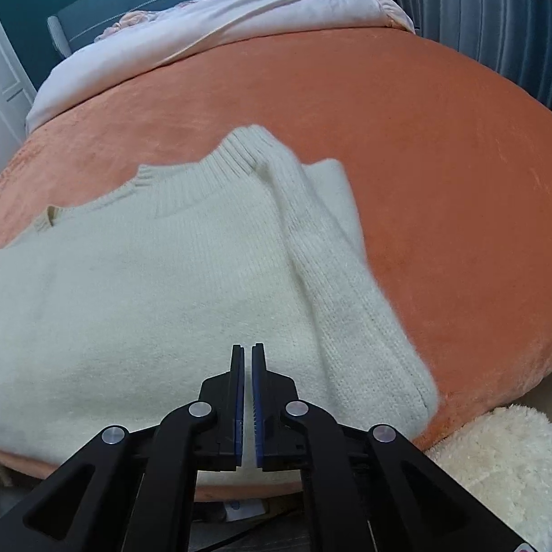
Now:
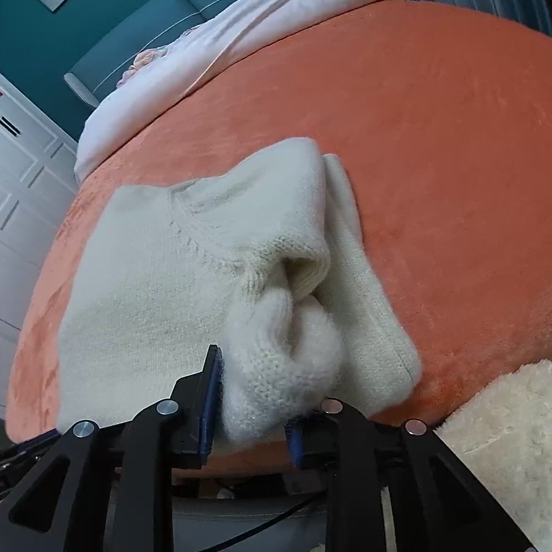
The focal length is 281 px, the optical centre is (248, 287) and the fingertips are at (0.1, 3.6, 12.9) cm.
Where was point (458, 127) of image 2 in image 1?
[463, 170]
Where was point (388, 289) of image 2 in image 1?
[399, 317]
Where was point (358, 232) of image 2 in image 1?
[362, 251]
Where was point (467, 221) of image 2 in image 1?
[468, 266]
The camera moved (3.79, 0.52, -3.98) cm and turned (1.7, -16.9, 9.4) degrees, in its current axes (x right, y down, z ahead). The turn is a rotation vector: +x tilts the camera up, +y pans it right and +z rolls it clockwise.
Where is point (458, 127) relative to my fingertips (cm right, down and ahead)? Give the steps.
In image 1: (463, 170)
Lens distortion: significant, but it mostly cancels in the depth
With the camera's turn undone = (463, 170) rotated by (-1.7, 16.9, -9.4) degrees = (599, 90)
Parallax in x = 599 - 458 = 141 px
Pixels from centre = 599 - 248 = 351 px
Depth = (focal length × move right - pixels from centre × move ahead) / parallax = (281 × 3.79 - 351 × (-3.98)) / 141 = (1064.99 - (-1396.98)) / 141 = 2461.97 / 141 = 17.5 cm
Right of the camera ≈ 19.7 cm
Down from the camera ≈ -15.1 cm
Offset = (right, down, depth) - fingertips = (19.7, -15.1, 17.5) - (0.1, 3.6, 12.9) = (19.6, -18.7, 4.6) cm
Between the fingers? no
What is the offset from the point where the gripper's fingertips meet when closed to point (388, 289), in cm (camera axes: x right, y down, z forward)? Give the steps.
In image 1: (399, 317)
Lens distortion: significant, but it mostly cancels in the depth
With the camera's turn undone = (399, 317) rotated by (-1.7, 16.9, -9.4) degrees = (536, 295)
Parallax in x = 536 - 388 = 148 px
Pixels from centre = 536 - 248 = 288 px
Depth = (focal length × move right - pixels from centre × move ahead) / parallax = (281 × 3.79 - 288 × (-3.98)) / 148 = (1064.99 - (-1146.24)) / 148 = 2211.23 / 148 = 14.9 cm
Right of the camera ≈ 8.1 cm
Down from the camera ≈ 0.1 cm
Offset = (right, down, depth) - fingertips = (8.1, 0.1, 14.9) - (0.1, 3.6, 12.9) = (8.0, -3.5, 2.0) cm
Between the fingers? no
